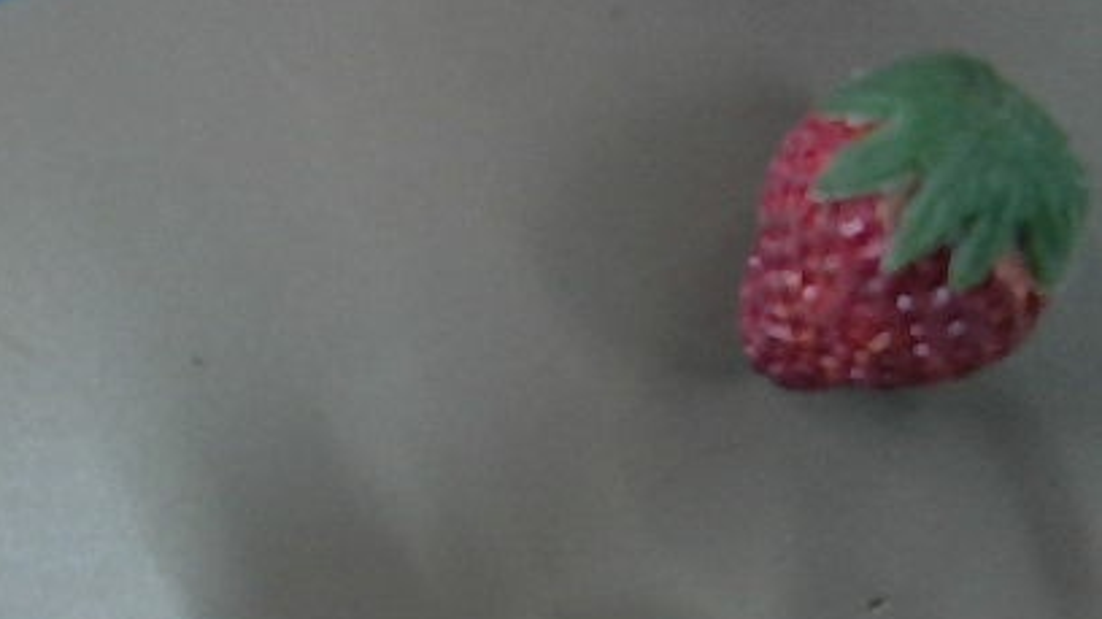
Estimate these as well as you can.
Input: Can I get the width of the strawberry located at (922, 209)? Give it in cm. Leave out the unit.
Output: 3.1
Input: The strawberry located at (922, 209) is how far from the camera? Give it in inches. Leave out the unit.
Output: 4.7
